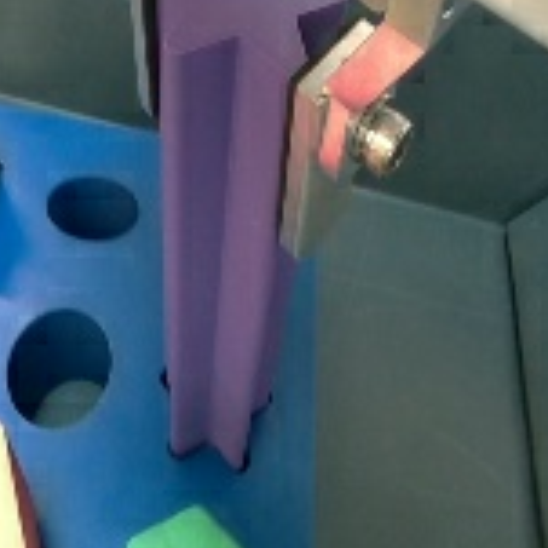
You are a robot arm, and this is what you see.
the spot at (38, 444) camera depth: 0.214 metres.
closer to camera (the spot at (451, 422) vs the spot at (375, 132)): The spot at (375, 132).
camera-nearest of the spot at (415, 205) and the spot at (132, 136): The spot at (132, 136).
